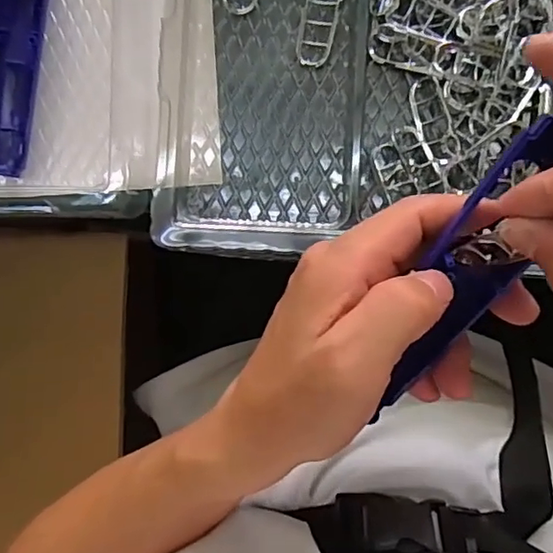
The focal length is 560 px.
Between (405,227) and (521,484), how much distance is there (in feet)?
0.579

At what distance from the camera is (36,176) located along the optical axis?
1.149 ft

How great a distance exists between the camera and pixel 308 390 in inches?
8.56

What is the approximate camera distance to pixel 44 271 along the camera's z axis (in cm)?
70.8

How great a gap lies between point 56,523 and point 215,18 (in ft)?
1.043

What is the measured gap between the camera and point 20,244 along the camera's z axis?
2.193 feet

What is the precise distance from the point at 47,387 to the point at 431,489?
21.09 inches

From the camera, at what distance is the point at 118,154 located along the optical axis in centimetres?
33.0

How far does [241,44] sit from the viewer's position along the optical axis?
33.5 centimetres

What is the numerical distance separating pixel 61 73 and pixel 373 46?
0.201m

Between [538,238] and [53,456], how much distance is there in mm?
682

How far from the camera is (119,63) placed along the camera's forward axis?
0.334 m

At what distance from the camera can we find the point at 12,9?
0.335 metres

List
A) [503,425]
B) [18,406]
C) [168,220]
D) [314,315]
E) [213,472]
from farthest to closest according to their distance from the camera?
[18,406] → [503,425] → [168,220] → [213,472] → [314,315]

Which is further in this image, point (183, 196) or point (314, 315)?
point (183, 196)

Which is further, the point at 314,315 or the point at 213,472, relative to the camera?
the point at 213,472

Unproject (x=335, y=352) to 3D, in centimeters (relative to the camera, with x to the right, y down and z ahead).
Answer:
(2.1, 2.7, 20.8)

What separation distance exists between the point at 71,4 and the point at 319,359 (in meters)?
0.286

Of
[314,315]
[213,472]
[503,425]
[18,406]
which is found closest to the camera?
[314,315]

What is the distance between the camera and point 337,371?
20.7cm

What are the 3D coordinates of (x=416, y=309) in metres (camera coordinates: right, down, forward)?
(0.051, 0.011, 0.211)

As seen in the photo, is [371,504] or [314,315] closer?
[314,315]

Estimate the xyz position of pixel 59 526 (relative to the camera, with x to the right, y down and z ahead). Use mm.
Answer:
(-125, 142, 328)
